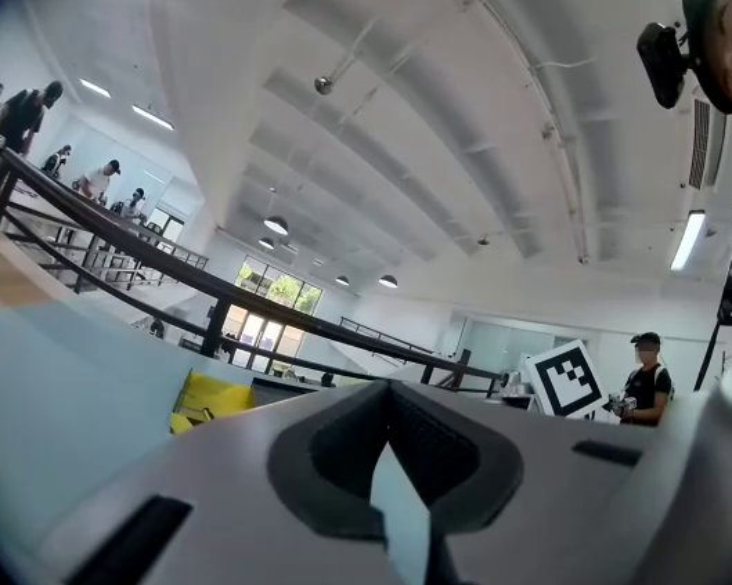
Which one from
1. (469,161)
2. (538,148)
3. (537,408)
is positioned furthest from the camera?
(469,161)

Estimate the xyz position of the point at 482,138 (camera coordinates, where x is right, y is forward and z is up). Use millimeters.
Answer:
(1318, 1880, 1809)

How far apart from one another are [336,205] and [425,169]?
2.088 metres

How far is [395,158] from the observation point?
9.172ft

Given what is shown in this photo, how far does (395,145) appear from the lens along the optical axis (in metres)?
2.567

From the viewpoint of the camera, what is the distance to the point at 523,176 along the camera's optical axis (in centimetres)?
200.3

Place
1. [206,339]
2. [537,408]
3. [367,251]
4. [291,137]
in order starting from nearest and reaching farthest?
[537,408], [206,339], [291,137], [367,251]

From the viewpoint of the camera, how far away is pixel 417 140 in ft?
7.612

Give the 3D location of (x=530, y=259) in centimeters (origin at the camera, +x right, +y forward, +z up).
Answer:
(324.5, 339.6, 65.2)

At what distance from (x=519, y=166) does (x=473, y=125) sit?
77.4 centimetres

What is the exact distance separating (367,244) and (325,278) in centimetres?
170.3

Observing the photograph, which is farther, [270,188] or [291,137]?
[270,188]

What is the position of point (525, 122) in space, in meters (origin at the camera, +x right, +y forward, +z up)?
(1.592, 1.416, 1.770)

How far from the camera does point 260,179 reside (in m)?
3.860

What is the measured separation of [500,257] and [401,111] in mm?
3385

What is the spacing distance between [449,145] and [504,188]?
103.0cm

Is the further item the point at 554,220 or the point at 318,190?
the point at 318,190

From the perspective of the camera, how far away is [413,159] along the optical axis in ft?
8.744

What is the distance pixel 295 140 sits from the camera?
9.730ft

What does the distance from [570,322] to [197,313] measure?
8.039 meters

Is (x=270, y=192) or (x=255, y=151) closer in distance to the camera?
(x=255, y=151)

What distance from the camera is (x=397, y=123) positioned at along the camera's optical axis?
2206mm

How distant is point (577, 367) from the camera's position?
0.422 feet
